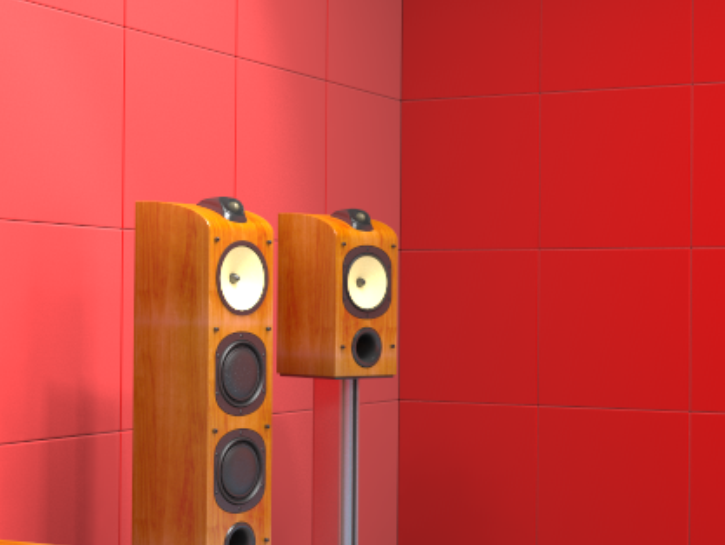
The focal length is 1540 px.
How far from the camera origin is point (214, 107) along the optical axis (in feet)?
13.8

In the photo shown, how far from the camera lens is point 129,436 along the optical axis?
386 cm

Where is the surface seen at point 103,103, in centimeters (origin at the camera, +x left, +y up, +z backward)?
(63, 41, -378)

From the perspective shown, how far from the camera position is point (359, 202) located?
491 cm

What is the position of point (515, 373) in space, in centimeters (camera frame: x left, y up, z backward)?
(-49, -32, -494)

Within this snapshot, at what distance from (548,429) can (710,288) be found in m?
0.69

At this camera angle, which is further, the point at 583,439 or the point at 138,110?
the point at 583,439

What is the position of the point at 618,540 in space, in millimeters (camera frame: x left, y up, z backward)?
(-796, -833, -4765)

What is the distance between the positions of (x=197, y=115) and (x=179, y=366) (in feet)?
3.33

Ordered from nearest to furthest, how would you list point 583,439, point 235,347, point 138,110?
1. point 235,347
2. point 138,110
3. point 583,439

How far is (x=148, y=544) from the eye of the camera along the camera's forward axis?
3368mm

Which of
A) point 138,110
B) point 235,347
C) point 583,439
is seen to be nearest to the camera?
point 235,347

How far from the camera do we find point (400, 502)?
5.13 meters

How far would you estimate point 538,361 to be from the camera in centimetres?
491

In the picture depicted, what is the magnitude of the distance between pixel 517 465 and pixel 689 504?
0.58m

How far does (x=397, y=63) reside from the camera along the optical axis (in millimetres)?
5140

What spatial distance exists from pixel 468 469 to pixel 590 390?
0.50 metres

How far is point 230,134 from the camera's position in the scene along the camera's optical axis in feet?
14.0

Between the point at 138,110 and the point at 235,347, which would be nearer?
the point at 235,347

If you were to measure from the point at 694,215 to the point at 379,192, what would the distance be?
3.36 ft

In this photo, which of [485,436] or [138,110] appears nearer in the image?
[138,110]

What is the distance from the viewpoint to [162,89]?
399 centimetres

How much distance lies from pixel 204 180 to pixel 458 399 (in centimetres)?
133
